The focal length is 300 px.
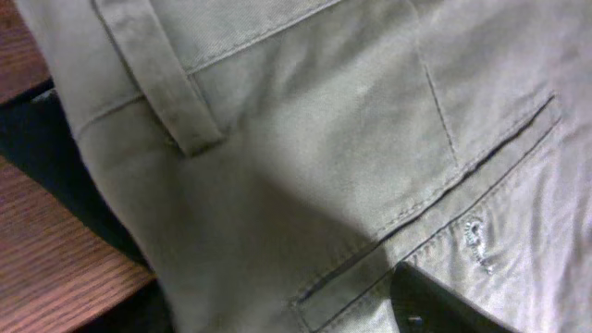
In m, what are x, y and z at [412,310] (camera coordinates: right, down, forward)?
(0.032, 0.039, 0.079)

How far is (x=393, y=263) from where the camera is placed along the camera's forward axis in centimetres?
10.7

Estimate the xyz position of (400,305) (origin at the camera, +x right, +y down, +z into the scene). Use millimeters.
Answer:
(31, 41, 87)

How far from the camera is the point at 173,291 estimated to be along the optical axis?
7.6cm

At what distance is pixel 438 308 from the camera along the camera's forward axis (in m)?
0.07

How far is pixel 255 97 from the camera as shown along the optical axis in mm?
92

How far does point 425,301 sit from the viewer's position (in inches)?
2.81

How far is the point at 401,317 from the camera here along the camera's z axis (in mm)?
86

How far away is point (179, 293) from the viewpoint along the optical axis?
0.08m

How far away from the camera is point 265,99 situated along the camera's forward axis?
0.09 meters

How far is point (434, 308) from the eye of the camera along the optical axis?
68mm

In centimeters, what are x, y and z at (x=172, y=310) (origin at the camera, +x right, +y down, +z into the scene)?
(-3.1, 3.7, 7.6)
